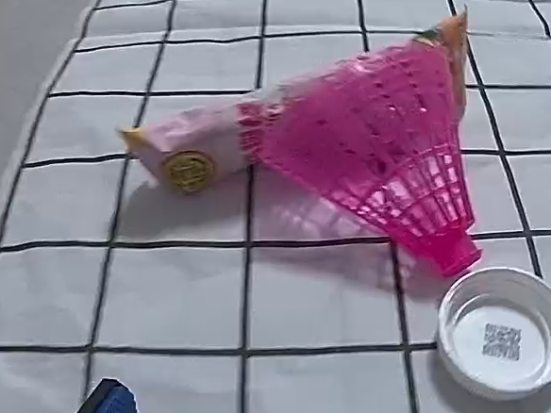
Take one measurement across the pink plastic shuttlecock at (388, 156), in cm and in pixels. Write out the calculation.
True size ≈ 6.1 cm
Edge pixels: (353, 215), (448, 60)
Size in the image = √((448 - 353)² + (215 - 60)²) = 182 px
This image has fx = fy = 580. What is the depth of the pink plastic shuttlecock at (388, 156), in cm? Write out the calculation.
Distance = focal length × true size / size in the image = 580 × 6.1 / 182 = 19.4 cm
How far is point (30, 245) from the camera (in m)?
0.181
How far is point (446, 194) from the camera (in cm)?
18.5
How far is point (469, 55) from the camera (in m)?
0.254
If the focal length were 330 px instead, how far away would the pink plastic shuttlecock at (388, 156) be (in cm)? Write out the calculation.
Distance = focal length × true size / size in the image = 330 × 6.1 / 182 = 11.1 cm
